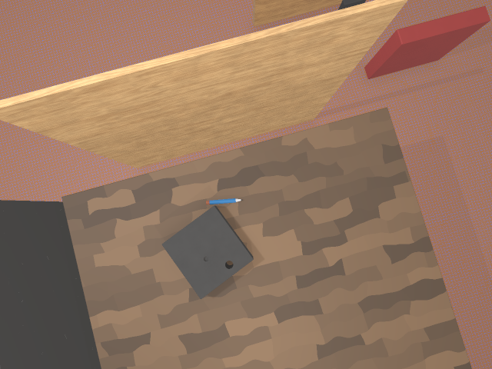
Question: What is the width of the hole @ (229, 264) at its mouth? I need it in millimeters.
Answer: 25

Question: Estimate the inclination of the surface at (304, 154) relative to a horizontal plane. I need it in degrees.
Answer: 0

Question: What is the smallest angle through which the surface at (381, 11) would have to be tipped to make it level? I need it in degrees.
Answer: 90

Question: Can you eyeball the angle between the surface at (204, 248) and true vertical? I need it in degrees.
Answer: 90

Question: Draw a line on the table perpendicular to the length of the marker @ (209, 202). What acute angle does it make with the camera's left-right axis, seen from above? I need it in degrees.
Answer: 84

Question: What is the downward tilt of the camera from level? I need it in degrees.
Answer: 86

